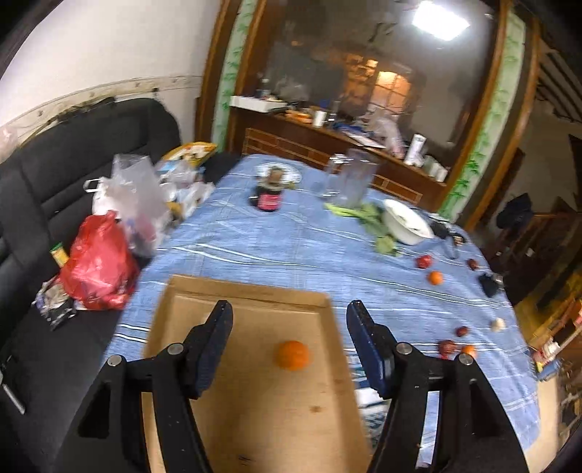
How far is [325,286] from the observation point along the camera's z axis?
33.6 cm

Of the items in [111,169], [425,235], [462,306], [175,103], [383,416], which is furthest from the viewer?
[175,103]

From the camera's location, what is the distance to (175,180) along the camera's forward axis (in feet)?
2.65

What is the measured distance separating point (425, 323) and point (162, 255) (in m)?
0.45

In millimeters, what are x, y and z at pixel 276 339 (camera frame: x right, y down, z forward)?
(-16, 112, 248)

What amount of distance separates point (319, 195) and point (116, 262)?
0.58 m

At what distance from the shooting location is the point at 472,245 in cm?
64.6

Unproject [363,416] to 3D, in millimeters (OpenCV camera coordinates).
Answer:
(87, 201, 195)

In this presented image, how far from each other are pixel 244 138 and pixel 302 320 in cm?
112.2

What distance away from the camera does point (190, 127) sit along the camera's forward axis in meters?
1.30

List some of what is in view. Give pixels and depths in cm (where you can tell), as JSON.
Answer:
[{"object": "clear pitcher", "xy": [355, 178]}, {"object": "dark jar", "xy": [270, 197], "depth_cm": 43.0}, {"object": "black sofa", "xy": [55, 175]}, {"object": "red bag", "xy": [98, 262], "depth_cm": 41.1}, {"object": "white bowl", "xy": [407, 222]}, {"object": "flat cardboard tray", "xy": [255, 400], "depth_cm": 18.5}]

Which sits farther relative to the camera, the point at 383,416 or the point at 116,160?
the point at 116,160

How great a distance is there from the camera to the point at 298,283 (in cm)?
32.6

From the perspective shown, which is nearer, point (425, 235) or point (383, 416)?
point (383, 416)

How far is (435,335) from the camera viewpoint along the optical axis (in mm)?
310

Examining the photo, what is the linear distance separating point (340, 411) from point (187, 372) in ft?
0.70

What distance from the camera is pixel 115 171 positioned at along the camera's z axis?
0.47 metres

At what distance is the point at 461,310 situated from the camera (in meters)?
0.37
